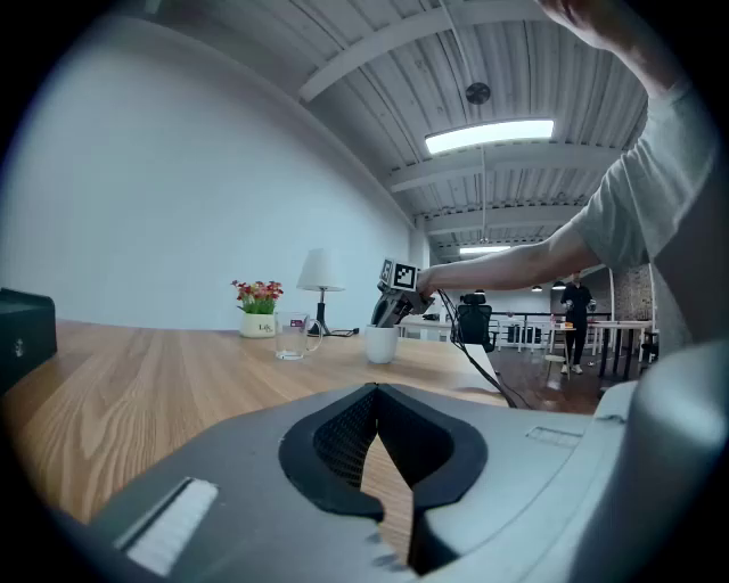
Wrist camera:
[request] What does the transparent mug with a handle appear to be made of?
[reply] The transparent mug appears to be made of glass.
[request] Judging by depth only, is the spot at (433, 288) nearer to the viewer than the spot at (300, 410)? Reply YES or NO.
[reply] NO
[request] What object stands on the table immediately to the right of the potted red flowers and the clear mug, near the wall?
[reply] A table lamp
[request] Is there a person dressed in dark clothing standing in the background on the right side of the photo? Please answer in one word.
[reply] Yes
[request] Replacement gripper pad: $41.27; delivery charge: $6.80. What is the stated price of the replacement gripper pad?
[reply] $41.27
